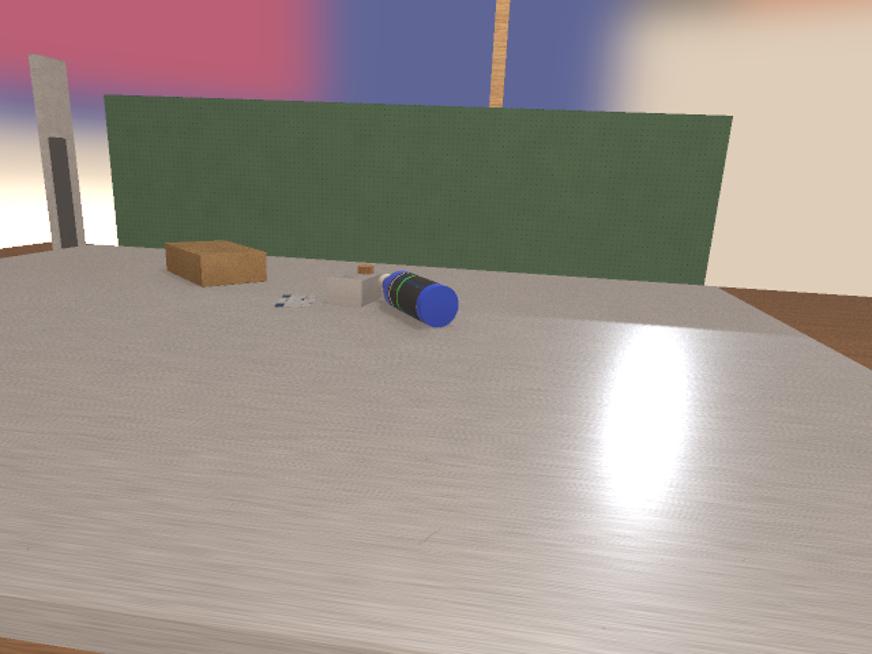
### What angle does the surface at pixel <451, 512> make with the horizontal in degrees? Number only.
0

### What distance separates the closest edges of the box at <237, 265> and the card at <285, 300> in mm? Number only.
125

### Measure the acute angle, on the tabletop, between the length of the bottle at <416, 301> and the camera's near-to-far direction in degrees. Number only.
30

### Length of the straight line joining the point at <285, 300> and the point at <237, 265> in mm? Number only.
167

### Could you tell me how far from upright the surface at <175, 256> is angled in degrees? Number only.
0

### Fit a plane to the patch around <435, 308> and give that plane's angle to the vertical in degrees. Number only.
0

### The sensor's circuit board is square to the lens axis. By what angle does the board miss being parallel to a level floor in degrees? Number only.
75

